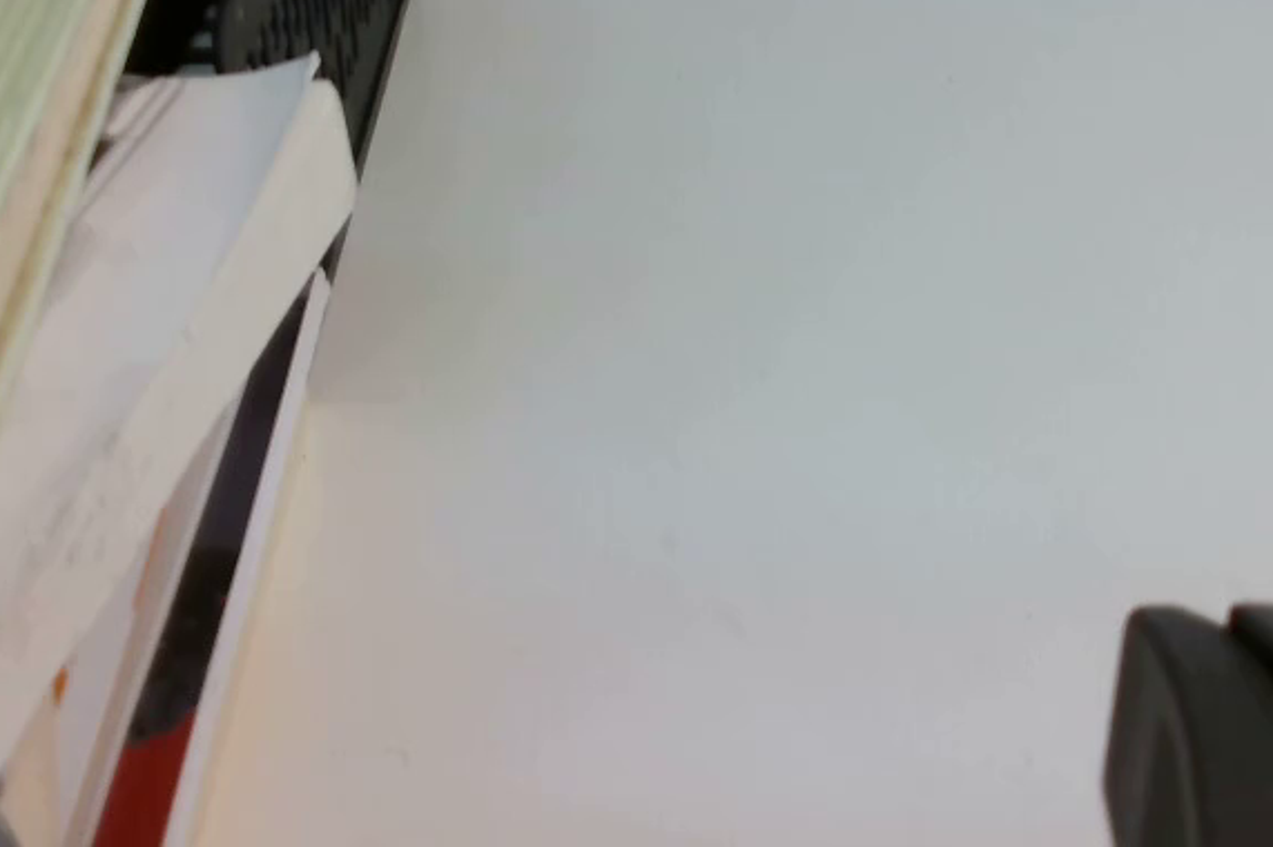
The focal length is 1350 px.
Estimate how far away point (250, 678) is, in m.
0.291
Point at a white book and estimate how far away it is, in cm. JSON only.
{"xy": [206, 232], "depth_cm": 20.2}
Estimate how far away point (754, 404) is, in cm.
35.5
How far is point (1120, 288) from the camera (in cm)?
39.2
